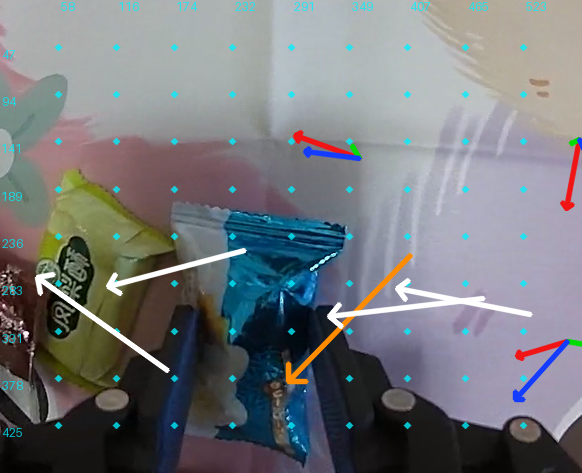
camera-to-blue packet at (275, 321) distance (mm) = 116
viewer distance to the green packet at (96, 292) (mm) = 124
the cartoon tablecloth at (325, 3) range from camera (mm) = 126
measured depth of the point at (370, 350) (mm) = 133
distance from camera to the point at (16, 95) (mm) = 142
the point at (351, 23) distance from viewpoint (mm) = 125
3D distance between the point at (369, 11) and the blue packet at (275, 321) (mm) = 100
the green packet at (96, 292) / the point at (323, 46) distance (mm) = 106
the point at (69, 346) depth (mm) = 127
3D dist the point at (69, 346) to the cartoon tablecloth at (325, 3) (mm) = 141
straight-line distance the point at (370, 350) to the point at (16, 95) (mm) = 165
